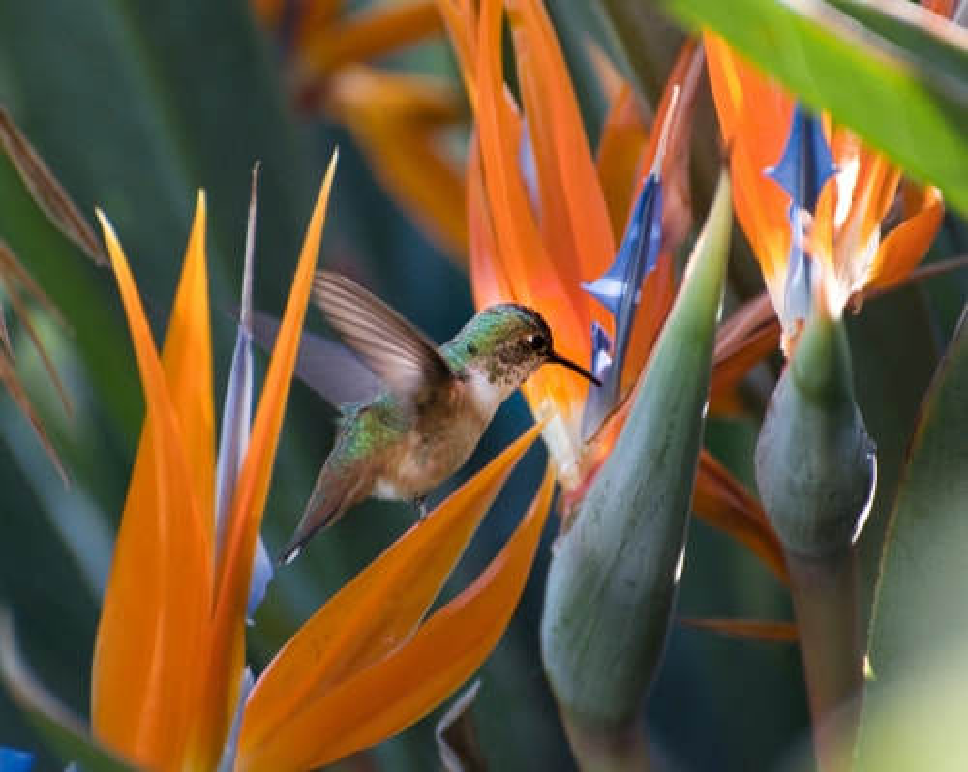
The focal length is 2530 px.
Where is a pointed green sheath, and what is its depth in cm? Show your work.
Pixel: (635, 525)
Opposite edges: (583, 763), (723, 177)
Apparent size = sqrt((723 - 583)^2 + (763 - 177)^2) = 602 px
True size ≈ 13.0 cm
Depth = focal length * true size / apparent size = 2530 * 13.0 / 602 = 54.6 cm
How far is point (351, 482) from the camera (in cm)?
67.5
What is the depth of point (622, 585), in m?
0.549
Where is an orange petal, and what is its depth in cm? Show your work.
Pixel: (252, 496)
Opposite edges: (211, 763), (333, 153)
Apparent size = sqrt((333 - 211)^2 + (763 - 153)^2) = 622 px
True size ≈ 14.0 cm
Depth = focal length * true size / apparent size = 2530 * 14.0 / 622 = 56.9 cm
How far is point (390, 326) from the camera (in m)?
0.611
